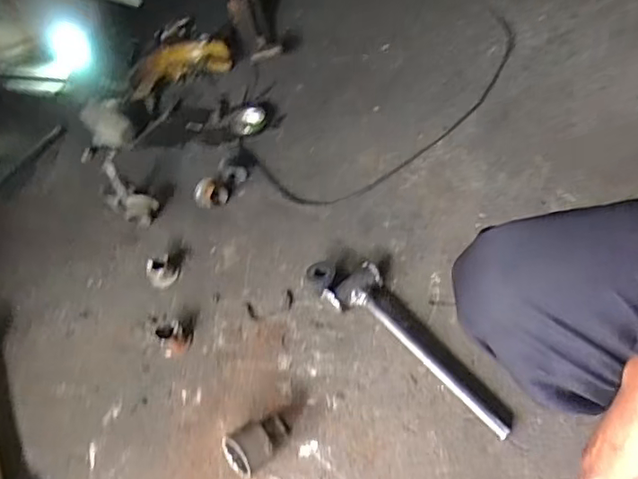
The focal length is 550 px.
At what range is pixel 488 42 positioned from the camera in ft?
4.728

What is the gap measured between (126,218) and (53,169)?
10.23 inches

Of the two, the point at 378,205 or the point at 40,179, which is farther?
the point at 40,179

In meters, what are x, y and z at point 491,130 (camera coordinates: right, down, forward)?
(0.381, -0.237, 1.213)

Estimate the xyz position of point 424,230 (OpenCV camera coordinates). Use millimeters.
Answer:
(201, -16, 1032)

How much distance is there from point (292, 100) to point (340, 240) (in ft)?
1.659

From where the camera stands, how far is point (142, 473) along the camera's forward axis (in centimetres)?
78.5

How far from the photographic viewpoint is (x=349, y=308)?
902mm

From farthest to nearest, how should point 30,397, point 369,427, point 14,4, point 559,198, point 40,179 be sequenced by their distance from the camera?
point 14,4 > point 40,179 > point 559,198 > point 30,397 > point 369,427

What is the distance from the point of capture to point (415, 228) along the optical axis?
3.402 ft

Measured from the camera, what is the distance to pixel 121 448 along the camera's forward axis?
2.662 feet

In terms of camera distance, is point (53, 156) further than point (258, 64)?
No

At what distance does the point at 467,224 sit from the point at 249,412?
521mm

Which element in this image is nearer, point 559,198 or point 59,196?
point 559,198

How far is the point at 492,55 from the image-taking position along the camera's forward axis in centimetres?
142.7

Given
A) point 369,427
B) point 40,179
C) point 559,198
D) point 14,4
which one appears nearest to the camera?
point 369,427

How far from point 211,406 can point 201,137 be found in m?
0.698

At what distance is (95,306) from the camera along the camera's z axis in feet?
3.271

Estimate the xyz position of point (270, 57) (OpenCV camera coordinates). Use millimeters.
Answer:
(-119, -460, 1461)

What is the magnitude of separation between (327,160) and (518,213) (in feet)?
1.340

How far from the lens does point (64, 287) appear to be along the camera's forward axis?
1.029 metres

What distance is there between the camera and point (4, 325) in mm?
1024

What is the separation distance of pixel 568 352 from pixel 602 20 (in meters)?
1.378
